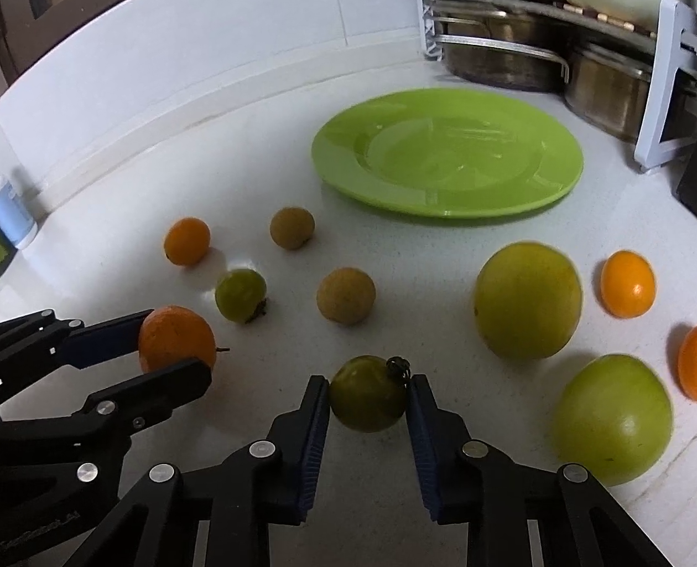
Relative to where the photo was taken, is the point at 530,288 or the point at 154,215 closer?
the point at 530,288

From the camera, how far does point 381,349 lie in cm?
15.8

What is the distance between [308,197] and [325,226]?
0.04 metres

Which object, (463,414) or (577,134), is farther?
(577,134)

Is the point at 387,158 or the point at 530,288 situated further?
the point at 387,158

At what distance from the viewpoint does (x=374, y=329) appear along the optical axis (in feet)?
0.54

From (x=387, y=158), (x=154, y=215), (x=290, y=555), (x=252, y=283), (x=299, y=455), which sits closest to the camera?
(x=299, y=455)

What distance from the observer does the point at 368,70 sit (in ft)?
1.51

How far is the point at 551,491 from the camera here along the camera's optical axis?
5.8cm

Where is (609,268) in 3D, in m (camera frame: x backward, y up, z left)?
(-0.136, 0.009, -0.132)

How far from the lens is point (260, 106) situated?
0.43 m

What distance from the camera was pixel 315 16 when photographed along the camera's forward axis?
391 mm

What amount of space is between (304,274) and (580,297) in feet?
0.47

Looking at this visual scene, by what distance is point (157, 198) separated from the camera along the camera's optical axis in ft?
1.02

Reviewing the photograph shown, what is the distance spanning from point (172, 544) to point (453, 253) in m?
0.18

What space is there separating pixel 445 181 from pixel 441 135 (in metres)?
0.07

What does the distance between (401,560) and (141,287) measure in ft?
0.79

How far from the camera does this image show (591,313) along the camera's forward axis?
5.69 inches

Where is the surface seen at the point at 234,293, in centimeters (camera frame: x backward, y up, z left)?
(-16.9, -0.5, 5.9)

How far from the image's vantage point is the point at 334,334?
0.17m

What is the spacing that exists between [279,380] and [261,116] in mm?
366

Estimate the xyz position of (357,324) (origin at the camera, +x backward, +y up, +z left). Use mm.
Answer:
(-169, -20, -4)

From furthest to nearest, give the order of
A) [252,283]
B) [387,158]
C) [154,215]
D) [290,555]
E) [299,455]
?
[154,215], [387,158], [252,283], [290,555], [299,455]
